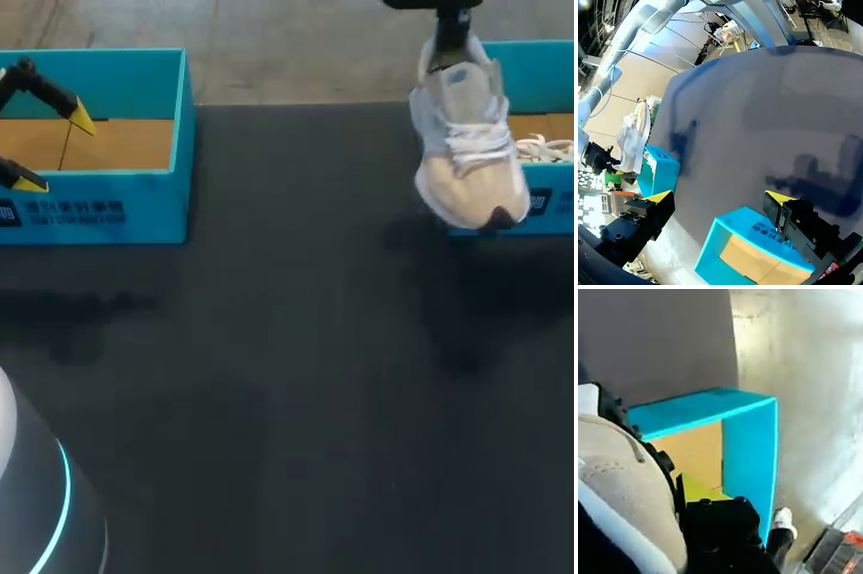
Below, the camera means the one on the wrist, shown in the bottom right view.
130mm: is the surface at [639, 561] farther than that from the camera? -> Nope
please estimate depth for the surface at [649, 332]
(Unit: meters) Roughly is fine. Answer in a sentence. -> The distance from the camera to the surface at [649, 332] is 0.37m.
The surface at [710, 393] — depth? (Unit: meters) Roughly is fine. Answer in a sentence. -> From the viewpoint of this photo, the surface at [710, 393] is 0.44m away.
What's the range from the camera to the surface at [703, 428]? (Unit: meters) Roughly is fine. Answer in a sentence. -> The surface at [703, 428] is at a depth of 0.48m.
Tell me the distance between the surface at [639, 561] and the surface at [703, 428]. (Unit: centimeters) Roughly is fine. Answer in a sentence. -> In the real scene, the surface at [639, 561] and the surface at [703, 428] are separated by 41cm, point to point.
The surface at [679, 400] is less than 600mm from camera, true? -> Yep
